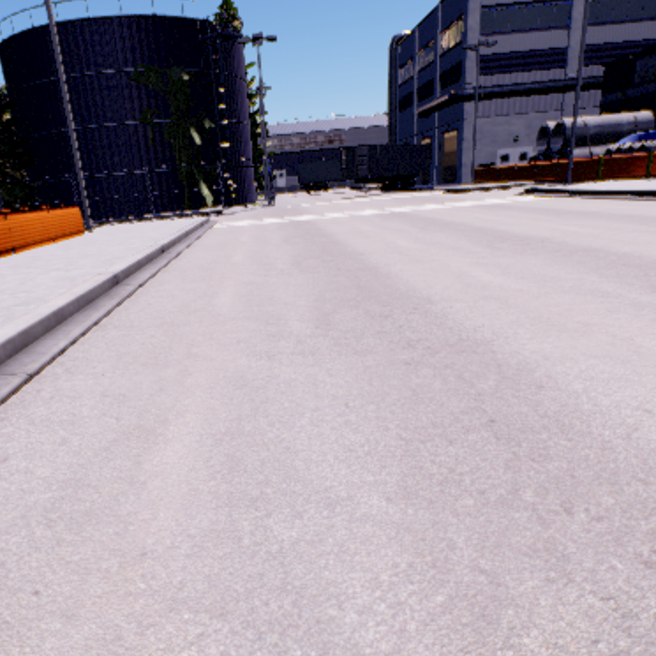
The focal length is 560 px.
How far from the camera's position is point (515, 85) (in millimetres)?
49532

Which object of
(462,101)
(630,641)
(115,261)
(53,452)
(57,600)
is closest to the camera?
(630,641)

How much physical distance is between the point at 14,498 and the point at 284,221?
2253 cm

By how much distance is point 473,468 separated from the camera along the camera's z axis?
9.82 ft

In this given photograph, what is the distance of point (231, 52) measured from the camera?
44.1 meters

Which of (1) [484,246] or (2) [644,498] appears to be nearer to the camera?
(2) [644,498]

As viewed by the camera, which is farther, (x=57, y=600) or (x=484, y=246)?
(x=484, y=246)

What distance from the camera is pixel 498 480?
9.39 ft

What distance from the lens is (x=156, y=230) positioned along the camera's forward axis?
21.1m

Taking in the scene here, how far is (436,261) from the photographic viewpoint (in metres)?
10.3

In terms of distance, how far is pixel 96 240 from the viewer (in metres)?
18.1

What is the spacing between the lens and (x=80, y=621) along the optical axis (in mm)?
1888

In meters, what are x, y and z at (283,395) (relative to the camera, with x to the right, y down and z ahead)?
(-0.35, 0.52, 4.16)

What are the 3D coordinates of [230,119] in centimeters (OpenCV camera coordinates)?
(-764, -1528, 4412)

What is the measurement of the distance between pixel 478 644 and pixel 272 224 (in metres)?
22.1

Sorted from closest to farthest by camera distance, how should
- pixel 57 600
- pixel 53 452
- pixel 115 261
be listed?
1. pixel 57 600
2. pixel 53 452
3. pixel 115 261

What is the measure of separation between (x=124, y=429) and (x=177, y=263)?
9526 mm

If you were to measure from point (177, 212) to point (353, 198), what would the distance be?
14.1m

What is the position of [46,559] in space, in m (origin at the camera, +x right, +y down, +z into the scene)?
(-1.25, 1.02, 2.26)

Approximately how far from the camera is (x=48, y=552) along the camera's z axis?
2.30 metres

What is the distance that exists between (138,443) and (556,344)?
3596 mm

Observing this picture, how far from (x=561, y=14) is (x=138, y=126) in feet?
112

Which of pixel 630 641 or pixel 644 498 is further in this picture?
pixel 644 498
